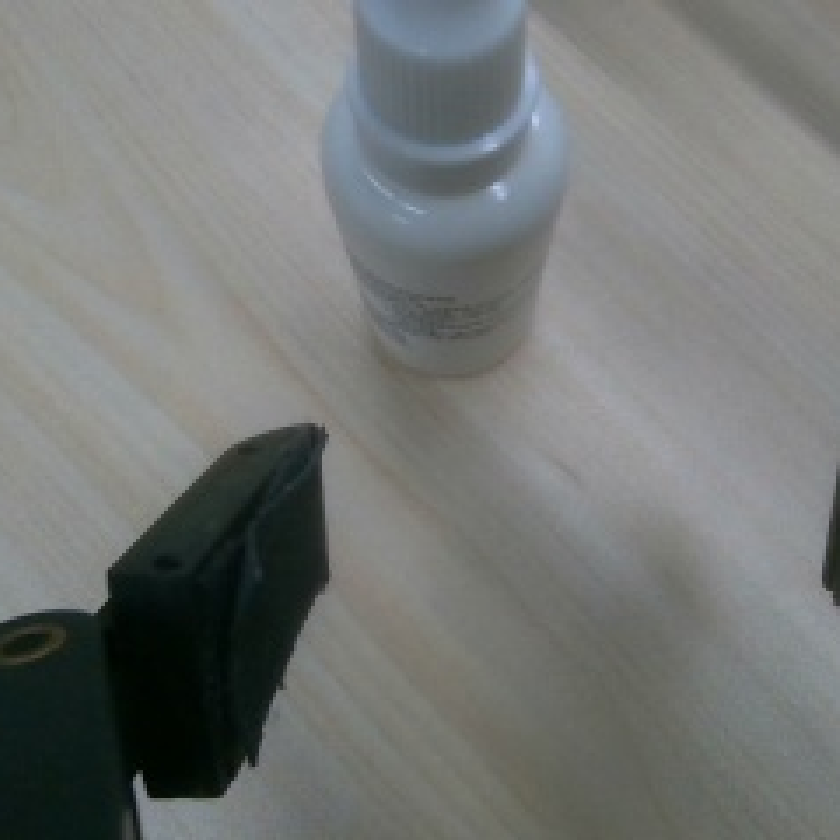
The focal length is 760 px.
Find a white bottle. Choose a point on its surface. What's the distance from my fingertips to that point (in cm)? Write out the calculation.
Where the fingertips would meet: pixel (566, 464), depth ≈ 11.2 cm
White bottle: pixel (442, 138), depth ≈ 7.8 cm
Ahead = object depth − fingertip depth = 7.8 − 11.2 = -3.4 cm
Right of the fingertips ≈ -1.5 cm
Down from the fingertips ≈ -3.5 cm
Distance = √(ahead² + right² + down²) = √((-3.4)² + (-1.5)² + (-3.5)²) = 5.1 cm
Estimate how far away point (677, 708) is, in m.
0.126
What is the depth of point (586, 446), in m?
0.135
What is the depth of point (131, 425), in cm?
13.2
